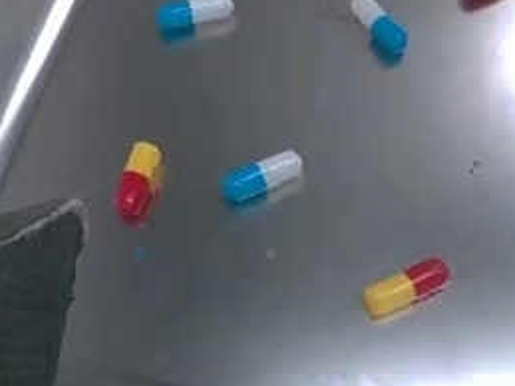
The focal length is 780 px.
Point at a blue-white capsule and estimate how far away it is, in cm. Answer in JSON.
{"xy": [245, 182], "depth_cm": 19.8}
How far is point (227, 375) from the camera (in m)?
0.177
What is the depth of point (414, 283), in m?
0.184
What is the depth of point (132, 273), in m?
0.191
